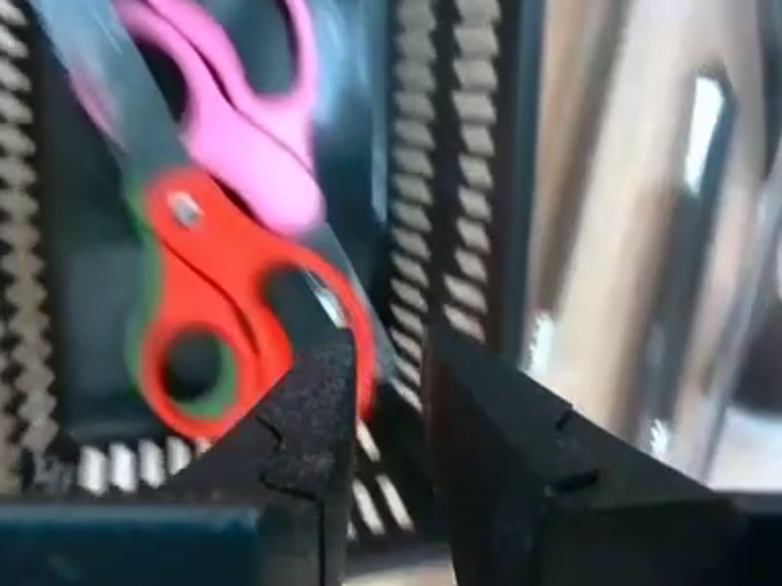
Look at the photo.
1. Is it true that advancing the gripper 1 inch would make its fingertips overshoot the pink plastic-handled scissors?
No
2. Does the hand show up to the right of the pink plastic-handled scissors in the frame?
Yes
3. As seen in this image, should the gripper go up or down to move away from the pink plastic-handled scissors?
Down
